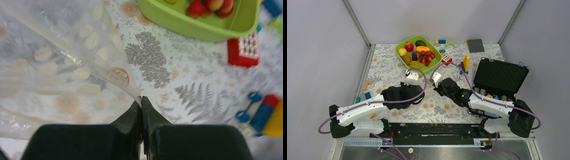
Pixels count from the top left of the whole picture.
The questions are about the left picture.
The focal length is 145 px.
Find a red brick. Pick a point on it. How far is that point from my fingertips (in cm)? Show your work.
Where the fingertips would meet: pixel (142, 99), depth: about 14.9 cm
Red brick: pixel (243, 48), depth: about 34.2 cm
Forward = object depth - fingertip depth = 34.2 - 14.9 = 19.3 cm
Right of the fingertips: about 24.2 cm
Down from the fingertips: about -9.9 cm
Total distance = sqrt(forward^2 + right^2 + down^2) = sqrt(19.3^2 + 24.2^2 + (-9.9)^2) = 32.5 cm
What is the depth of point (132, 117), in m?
0.089
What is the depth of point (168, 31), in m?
0.338
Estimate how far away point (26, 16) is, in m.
0.269
